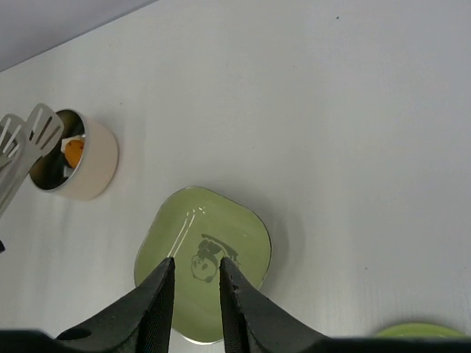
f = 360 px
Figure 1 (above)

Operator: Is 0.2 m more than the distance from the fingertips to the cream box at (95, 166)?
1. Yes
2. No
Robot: 2
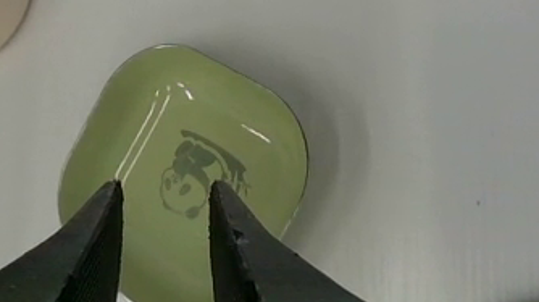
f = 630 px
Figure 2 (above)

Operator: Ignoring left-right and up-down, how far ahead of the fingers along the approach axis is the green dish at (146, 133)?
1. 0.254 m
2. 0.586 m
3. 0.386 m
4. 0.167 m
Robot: 4
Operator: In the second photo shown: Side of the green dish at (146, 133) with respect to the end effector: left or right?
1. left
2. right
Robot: 1
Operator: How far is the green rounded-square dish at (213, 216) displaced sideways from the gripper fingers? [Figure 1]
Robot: 0.015 m right
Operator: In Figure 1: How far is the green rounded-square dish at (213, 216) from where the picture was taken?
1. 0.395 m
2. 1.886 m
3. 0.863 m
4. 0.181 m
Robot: 1
